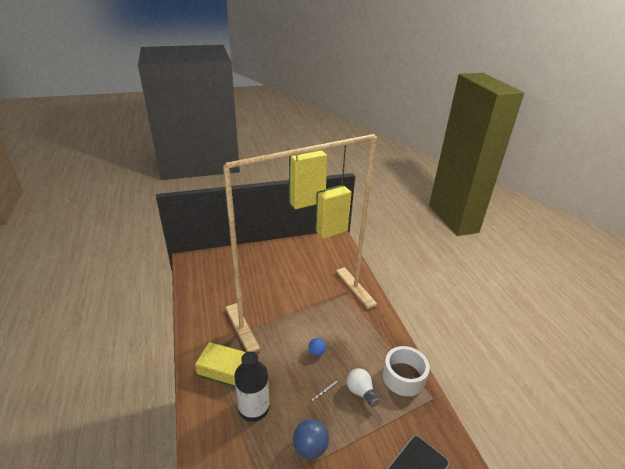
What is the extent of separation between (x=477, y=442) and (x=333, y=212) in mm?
1204

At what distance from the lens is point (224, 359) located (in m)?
0.904

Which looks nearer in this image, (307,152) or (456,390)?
(307,152)

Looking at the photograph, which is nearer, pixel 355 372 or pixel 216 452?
pixel 216 452

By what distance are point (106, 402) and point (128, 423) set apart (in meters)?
0.143

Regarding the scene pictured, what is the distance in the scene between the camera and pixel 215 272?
46.93 inches

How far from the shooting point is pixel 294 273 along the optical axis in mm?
1197

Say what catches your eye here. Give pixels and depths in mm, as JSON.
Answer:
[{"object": "bottle", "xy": [251, 388], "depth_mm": 773}, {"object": "bulb", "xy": [362, 386], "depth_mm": 860}, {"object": "ball", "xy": [310, 438], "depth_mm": 748}, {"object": "sponge", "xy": [332, 211], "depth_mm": 908}]

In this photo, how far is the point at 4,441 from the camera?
1.533 metres

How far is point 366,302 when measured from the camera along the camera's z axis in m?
1.097

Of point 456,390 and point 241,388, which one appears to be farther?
point 456,390

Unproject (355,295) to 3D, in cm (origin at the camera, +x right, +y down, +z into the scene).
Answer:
(11.4, 16.0, 112.6)

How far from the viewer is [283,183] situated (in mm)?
1223

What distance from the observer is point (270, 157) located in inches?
31.44

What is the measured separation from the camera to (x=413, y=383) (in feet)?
2.844

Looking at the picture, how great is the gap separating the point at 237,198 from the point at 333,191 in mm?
398

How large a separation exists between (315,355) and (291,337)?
0.085 meters

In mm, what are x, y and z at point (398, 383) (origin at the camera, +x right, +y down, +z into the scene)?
(177, 306, 877)
